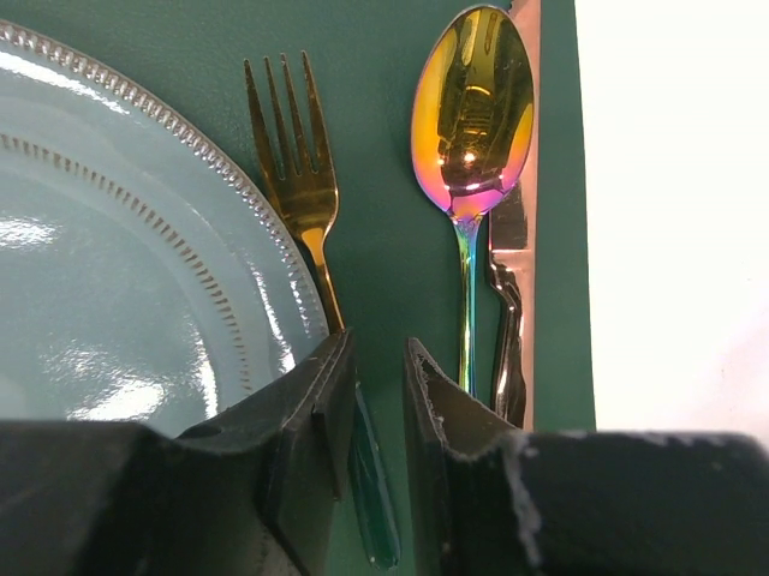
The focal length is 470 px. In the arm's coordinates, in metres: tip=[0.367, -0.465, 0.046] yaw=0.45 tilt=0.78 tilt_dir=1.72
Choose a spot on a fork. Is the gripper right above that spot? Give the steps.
Fork: pixel (303, 192)
Going straight down, the gripper lands at: (358, 326)
Gap right in the image ~ -0.019 m
Gap up in the image ~ 0.047 m
Image right, in the arm's axes = (cos(yaw), sin(yaw)) = (cos(0.45), sin(0.45)) = (0.900, 0.435)
Image up, in the arm's axes = (-sin(yaw), cos(yaw)) = (-0.435, 0.900)
Move = gap right * image right + gap up * image up = -0.019 * (0.900, 0.435) + 0.047 * (-0.435, 0.900) = (-0.038, 0.034) m
Goal = tip + move = (0.367, -0.465) + (-0.038, 0.034) = (0.329, -0.431) m
Distance to move = sqrt((-0.038)**2 + 0.034**2) = 0.051 m
Lined up (within 0.02 m)? 0.051 >= 0.02, so no
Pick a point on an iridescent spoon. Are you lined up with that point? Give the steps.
Iridescent spoon: pixel (474, 102)
Going straight down, the gripper lands at: (358, 326)
Gap right in the image ~ 0.030 m
Gap up in the image ~ 0.073 m
Image right, in the arm's axes = (cos(yaw), sin(yaw)) = (cos(0.45), sin(0.45)) = (0.900, 0.435)
Image up, in the arm's axes = (-sin(yaw), cos(yaw)) = (-0.435, 0.900)
Move = gap right * image right + gap up * image up = 0.030 * (0.900, 0.435) + 0.073 * (-0.435, 0.900) = (-0.005, 0.079) m
Goal = tip + move = (0.367, -0.465) + (-0.005, 0.079) = (0.362, -0.386) m
Distance to move = sqrt((-0.005)**2 + 0.079**2) = 0.079 m
Lined up (within 0.02 m)? 0.079 >= 0.02, so no
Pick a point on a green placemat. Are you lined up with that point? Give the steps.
Green placemat: pixel (393, 261)
Going straight down, the gripper lands at: (358, 326)
Gap right in the image ~ 0.014 m
Gap up in the image ~ 0.023 m
Image right, in the arm's axes = (cos(yaw), sin(yaw)) = (cos(0.45), sin(0.45)) = (0.900, 0.435)
Image up, in the arm's axes = (-sin(yaw), cos(yaw)) = (-0.435, 0.900)
Move = gap right * image right + gap up * image up = 0.014 * (0.900, 0.435) + 0.023 * (-0.435, 0.900) = (0.003, 0.027) m
Goal = tip + move = (0.367, -0.465) + (0.003, 0.027) = (0.370, -0.438) m
Distance to move = sqrt(0.003**2 + 0.027**2) = 0.027 m
Lined up (within 0.02 m)? 0.027 >= 0.02, so no
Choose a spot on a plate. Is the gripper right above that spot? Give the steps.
Plate: pixel (159, 297)
Going straight down, the gripper lands at: (358, 326)
Gap right in the image ~ -0.065 m
Gap up in the image ~ 0.015 m
Image right, in the arm's axes = (cos(yaw), sin(yaw)) = (cos(0.45), sin(0.45)) = (0.900, 0.435)
Image up, in the arm's axes = (-sin(yaw), cos(yaw)) = (-0.435, 0.900)
Move = gap right * image right + gap up * image up = -0.065 * (0.900, 0.435) + 0.015 * (-0.435, 0.900) = (-0.065, -0.015) m
Goal = tip + move = (0.367, -0.465) + (-0.065, -0.015) = (0.302, -0.480) m
Distance to move = sqrt((-0.065)**2 + (-0.015)**2) = 0.067 m
Lined up (within 0.02 m)? 0.067 >= 0.02, so no
